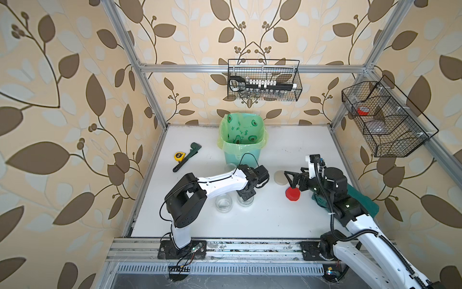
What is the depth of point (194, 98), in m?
1.091
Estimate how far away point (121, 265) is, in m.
0.720
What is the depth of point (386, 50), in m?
0.823
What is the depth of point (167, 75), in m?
0.976
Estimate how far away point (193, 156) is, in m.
1.070
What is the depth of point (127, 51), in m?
0.855
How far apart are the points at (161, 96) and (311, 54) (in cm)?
88.1
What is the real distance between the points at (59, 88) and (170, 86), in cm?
53.9
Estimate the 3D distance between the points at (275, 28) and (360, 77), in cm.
53.4
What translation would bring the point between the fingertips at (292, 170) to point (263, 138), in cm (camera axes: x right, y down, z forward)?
-12.1, -14.0, 4.7
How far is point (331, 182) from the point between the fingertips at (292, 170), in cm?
21.1
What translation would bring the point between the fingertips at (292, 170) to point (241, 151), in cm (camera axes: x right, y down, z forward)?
-22.3, -7.9, 3.4
